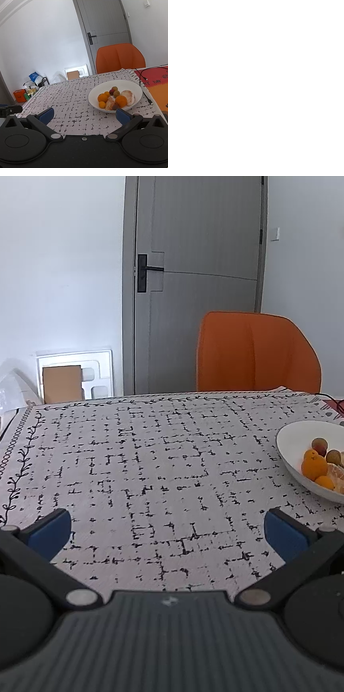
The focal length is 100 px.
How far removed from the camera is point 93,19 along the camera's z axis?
1.349 meters

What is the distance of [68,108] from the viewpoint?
359 millimetres

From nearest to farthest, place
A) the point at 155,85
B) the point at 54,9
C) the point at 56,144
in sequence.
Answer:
the point at 56,144, the point at 155,85, the point at 54,9

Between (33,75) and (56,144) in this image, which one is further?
(33,75)

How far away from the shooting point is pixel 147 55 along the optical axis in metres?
1.052

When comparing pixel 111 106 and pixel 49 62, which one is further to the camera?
pixel 49 62

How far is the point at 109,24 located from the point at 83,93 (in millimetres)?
1462

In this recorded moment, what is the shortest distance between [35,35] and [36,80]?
0.930 m

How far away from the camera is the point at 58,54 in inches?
67.54

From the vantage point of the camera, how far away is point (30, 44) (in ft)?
5.506

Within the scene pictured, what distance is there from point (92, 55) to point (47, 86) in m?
1.186

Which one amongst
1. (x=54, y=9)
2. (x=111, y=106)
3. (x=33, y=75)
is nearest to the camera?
(x=111, y=106)

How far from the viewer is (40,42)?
164.4 cm

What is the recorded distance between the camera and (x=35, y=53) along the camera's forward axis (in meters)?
1.752

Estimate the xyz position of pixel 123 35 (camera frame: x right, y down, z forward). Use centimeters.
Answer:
(67.3, -83.6, 141.9)

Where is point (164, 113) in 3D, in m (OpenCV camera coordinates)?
(0.239, 0.087, 0.201)

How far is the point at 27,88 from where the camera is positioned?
1903 millimetres

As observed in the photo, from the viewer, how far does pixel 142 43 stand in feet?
3.524

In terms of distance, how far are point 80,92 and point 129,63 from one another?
0.570 metres

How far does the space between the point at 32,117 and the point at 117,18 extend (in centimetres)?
177.3

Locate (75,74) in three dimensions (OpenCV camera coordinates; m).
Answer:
(-0.159, -0.176, 1.775)

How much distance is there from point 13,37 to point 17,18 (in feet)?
1.583

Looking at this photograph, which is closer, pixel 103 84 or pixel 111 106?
pixel 111 106
